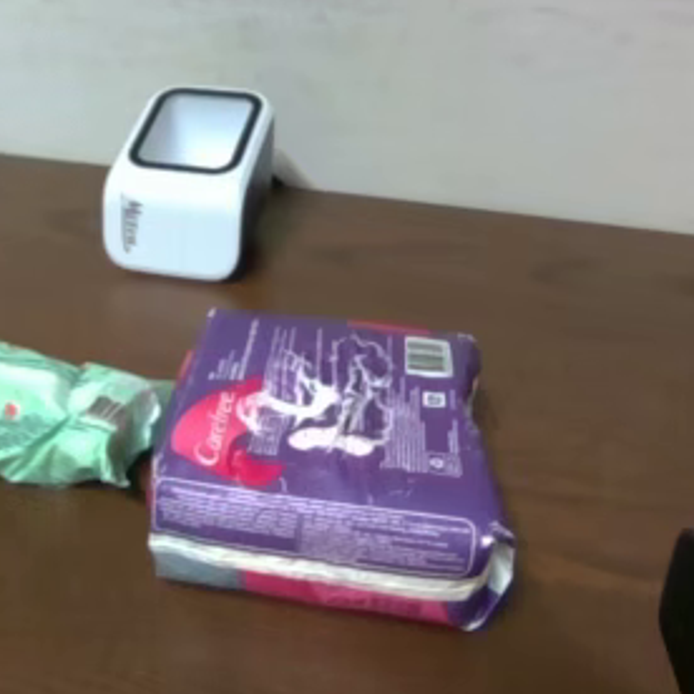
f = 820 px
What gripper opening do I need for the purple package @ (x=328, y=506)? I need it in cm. Around 11.4 centimetres.
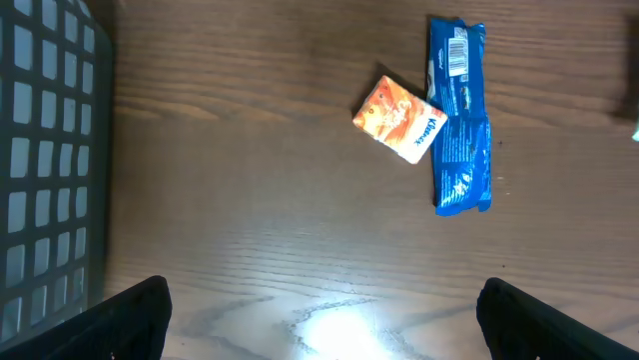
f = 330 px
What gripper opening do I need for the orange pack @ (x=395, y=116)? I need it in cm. Around 5.1 centimetres.
